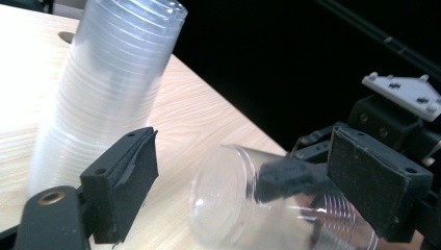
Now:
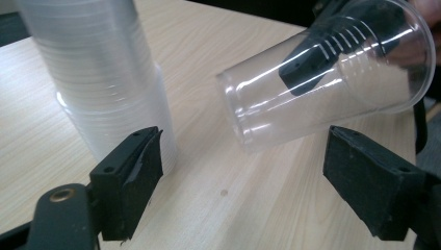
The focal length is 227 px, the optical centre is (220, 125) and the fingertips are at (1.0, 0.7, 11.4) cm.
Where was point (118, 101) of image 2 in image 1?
[99, 137]
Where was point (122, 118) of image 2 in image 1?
[92, 151]
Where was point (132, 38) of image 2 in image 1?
[150, 88]
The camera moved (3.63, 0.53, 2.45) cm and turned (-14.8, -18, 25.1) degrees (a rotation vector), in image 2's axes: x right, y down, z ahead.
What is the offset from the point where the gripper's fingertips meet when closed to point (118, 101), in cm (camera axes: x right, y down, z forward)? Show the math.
Same point in image 1: (99, 137)
Lens distortion: small
With the camera's turn undone = (99, 137) rotated by (14.8, 18, -25.1) degrees = (181, 112)
Disparity in x = 181 - 118 = 63 px
Pixels from centre = 181 - 220 = -39 px
Depth = (focal length * move right - pixels from centre * move ahead) / disparity = (227 * 3.63 - (-39) * 2.45) / 63 = (824.01 - (-95.55)) / 63 = 919.56 / 63 = 14.6 cm
Right of the camera = (x - centre x) * depth / focal length = (118 - 220) * 14.6 / 227 = -6.6 cm
Down from the camera = (y - centre y) * depth / focal length = (101 - 125) * 14.6 / 227 = -1.5 cm
From the fingertips = (right, down, depth) - fingertips = (-6.6, -1.5, 14.6) - (1.0, 0.7, 11.4) = (-7.6, -2.2, 3.2) cm
Between the fingers? no
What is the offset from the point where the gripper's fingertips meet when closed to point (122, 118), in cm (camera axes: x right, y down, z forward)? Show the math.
Same point in image 1: (92, 151)
Lens distortion: small
With the camera's turn undone = (92, 151) rotated by (14.8, 18, -25.1) degrees = (182, 125)
Disparity in x = 182 - 122 = 60 px
Pixels from centre = 182 - 220 = -38 px
Depth = (focal length * move right - pixels from centre * move ahead) / disparity = (227 * 3.63 - (-38) * 2.45) / 60 = (824.01 - (-93.1)) / 60 = 917.11 / 60 = 15.3 cm
Right of the camera = (x - centre x) * depth / focal length = (122 - 220) * 15.3 / 227 = -6.6 cm
Down from the camera = (y - centre y) * depth / focal length = (118 - 125) * 15.3 / 227 = -0.5 cm
From the fingertips = (right, down, depth) - fingertips = (-6.6, -0.5, 15.3) - (1.0, 0.7, 11.4) = (-7.6, -1.2, 3.9) cm
Between the fingers? no
